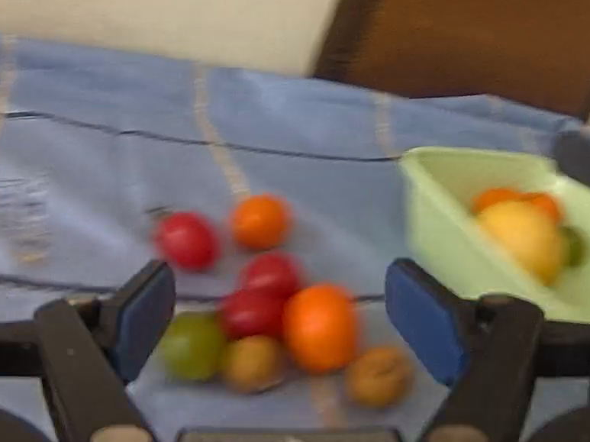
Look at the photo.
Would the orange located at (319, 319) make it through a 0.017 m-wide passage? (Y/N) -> N
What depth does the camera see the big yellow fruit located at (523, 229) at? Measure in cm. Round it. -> about 30 cm
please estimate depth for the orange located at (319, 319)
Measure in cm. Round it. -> about 23 cm
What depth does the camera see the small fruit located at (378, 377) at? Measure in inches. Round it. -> about 9 in
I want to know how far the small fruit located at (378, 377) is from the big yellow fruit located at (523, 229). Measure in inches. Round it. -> about 5 in
